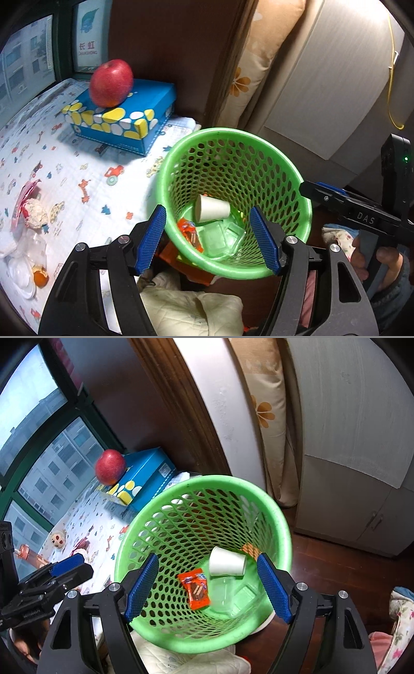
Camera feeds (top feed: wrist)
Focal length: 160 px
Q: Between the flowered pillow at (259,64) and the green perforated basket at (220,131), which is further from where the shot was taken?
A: It's the flowered pillow.
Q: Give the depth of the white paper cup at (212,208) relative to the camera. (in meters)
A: It's roughly 0.399 m from the lens.
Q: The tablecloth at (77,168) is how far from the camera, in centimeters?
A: It's about 24.2 cm away.
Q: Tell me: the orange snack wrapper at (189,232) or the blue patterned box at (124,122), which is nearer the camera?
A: The blue patterned box is nearer the lens.
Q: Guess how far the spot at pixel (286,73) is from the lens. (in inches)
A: The spot at pixel (286,73) sits about 17.6 in away.
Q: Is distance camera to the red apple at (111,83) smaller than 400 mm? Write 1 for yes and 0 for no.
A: 1
